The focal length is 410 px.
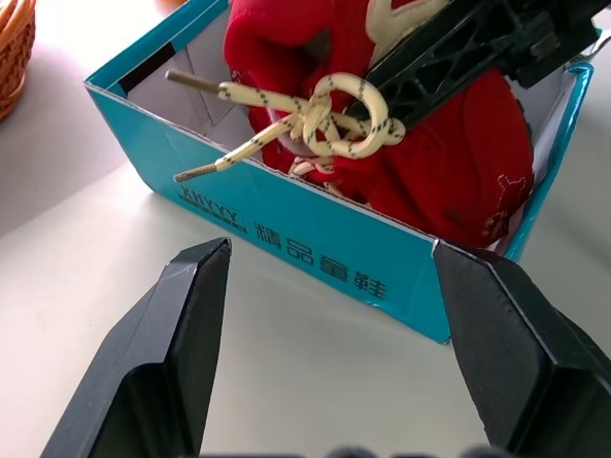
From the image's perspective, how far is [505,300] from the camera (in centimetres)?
7.0

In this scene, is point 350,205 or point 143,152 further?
point 143,152

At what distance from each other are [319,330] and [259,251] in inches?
2.25

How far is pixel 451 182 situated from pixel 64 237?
22.2 centimetres

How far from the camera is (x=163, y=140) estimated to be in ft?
0.641

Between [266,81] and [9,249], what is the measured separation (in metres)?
0.204

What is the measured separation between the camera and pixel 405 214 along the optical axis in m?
0.192

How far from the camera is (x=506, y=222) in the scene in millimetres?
187

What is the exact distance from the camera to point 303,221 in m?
0.179

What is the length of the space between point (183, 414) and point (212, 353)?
0.018 meters

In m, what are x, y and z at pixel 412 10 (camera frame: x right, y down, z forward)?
(0.034, -0.069, 0.127)

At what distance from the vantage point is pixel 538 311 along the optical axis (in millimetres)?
67

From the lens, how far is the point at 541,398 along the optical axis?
0.203 ft

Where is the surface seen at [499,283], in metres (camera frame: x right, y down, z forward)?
(0.035, 0.010, 0.073)

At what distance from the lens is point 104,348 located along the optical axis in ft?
0.206

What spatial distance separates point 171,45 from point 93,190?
10.6 cm

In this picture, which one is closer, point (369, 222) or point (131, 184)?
point (369, 222)

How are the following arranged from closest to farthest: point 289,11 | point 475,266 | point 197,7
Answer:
point 475,266, point 289,11, point 197,7

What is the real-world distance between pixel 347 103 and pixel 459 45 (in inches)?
1.52

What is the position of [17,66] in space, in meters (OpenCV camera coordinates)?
(-0.201, -0.114, 0.276)

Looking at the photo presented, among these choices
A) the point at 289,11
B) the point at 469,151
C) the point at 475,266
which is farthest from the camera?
the point at 469,151

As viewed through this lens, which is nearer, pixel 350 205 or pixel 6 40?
pixel 350 205

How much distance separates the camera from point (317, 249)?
0.192m
